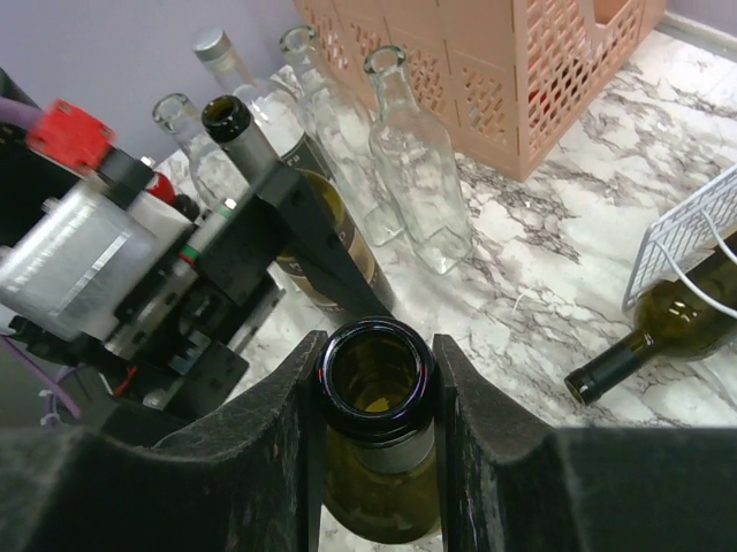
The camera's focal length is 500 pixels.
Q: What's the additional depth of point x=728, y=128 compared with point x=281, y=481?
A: 44.5cm.
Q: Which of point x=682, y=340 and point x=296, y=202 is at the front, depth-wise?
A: Point x=296, y=202.
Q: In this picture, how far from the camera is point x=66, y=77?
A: 65.9cm.
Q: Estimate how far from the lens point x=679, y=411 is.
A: 41.1cm.
